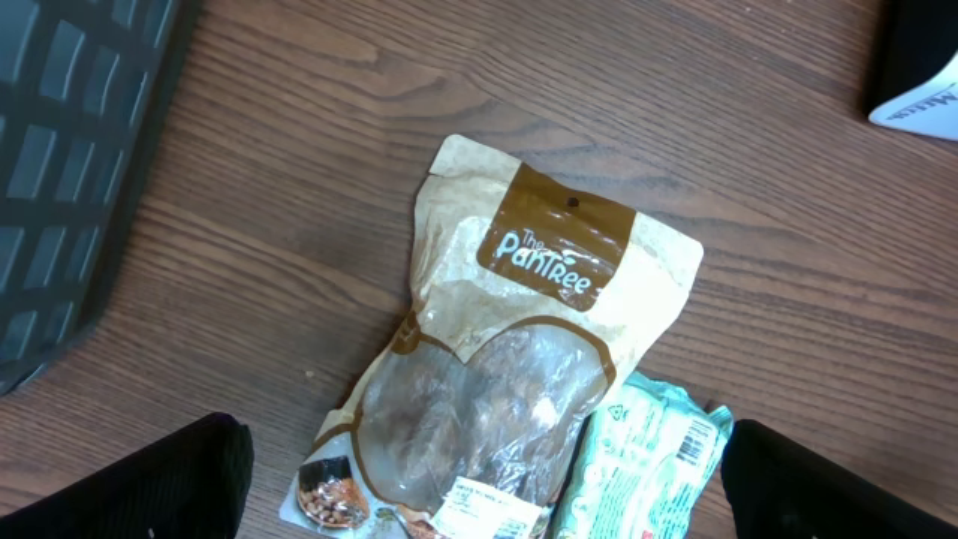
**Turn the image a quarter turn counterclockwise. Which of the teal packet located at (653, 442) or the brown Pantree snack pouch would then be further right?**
The teal packet

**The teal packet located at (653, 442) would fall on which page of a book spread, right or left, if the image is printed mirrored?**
Left

